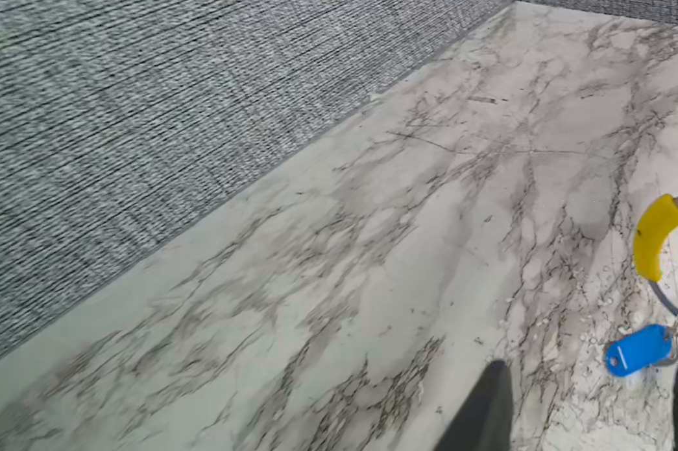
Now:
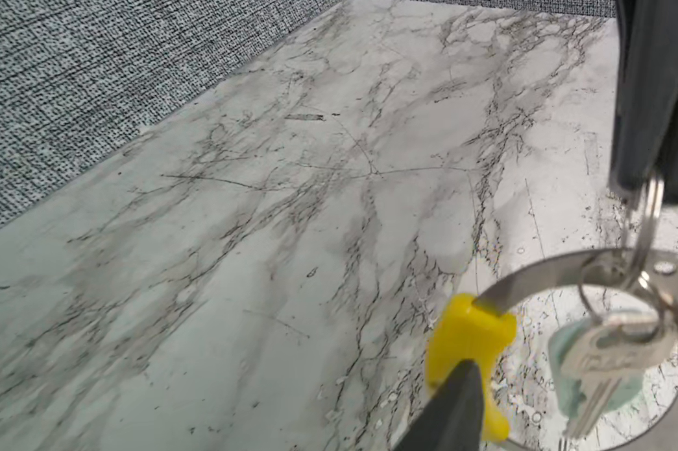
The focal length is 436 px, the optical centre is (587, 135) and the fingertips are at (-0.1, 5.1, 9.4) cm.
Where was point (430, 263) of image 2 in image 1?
[575, 228]
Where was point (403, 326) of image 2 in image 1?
[554, 271]
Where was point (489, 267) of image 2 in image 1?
[622, 240]
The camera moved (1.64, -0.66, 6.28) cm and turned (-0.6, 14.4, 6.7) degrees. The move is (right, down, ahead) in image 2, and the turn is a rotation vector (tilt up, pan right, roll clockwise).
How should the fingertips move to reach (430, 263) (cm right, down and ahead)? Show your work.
In image 1: (575, 228)
Lens distortion: small
Without the rotation = (575, 228) rotated by (0.6, -14.4, -6.7) degrees = (474, 234)
Shift in x = 474 - 430 = 44 px
Pixels from centre = 474 - 587 = -113 px
Depth = (focal length × move right - pixels from centre × move ahead) / shift = (436 × 1.64 - (-113) × 6.28) / 44 = (715.04 - (-709.64)) / 44 = 1424.68 / 44 = 32.4 cm
Right of the camera ≈ -11.7 cm
Down from the camera ≈ 8.9 cm
From the fingertips = (right, down, depth) - fingertips = (-11.7, 8.9, 32.4) - (-0.1, 5.1, 9.4) = (-11.6, 3.8, 23.0) cm
Between the fingers? no
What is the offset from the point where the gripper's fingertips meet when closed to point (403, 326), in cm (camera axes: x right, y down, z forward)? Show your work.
In image 1: (554, 271)
Lens distortion: small
Without the rotation = (554, 271) rotated by (0.6, -14.4, -6.7) degrees = (457, 282)
Shift in x = 457 - 403 = 54 px
Pixels from centre = 457 - 587 = -130 px
Depth = (focal length × move right - pixels from centre × move ahead) / shift = (436 × 1.64 - (-130) × 6.28) / 54 = (715.04 - (-816.4)) / 54 = 1531.44 / 54 = 28.4 cm
Right of the camera ≈ -12.0 cm
Down from the camera ≈ 11.7 cm
From the fingertips = (right, down, depth) - fingertips = (-12.0, 11.7, 28.4) - (-0.1, 5.1, 9.4) = (-11.9, 6.6, 19.0) cm
Between the fingers? no
